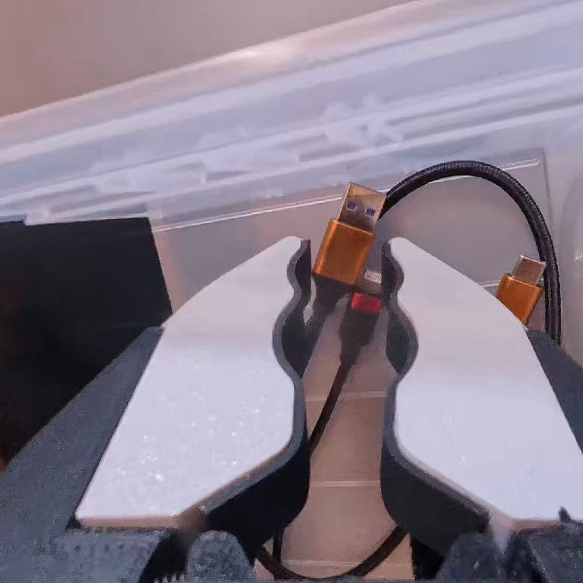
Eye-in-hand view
Pixel (239, 409) sits 8.0 centimeters from the camera.
The camera's distance to pixel (124, 39) is greater than its distance to pixel (199, 376) by 8.9 centimeters.
Pixel (230, 302) sits 10.4 centimeters from the camera.
Pixel (387, 443) has a depth from the camera of 7.2 centimeters.
Between pixel (507, 540) and pixel (348, 310), the one more in the foreground is pixel (507, 540).
Measured point to point, pixel (239, 409) and pixel (348, 310) are 9.1 centimeters apart.
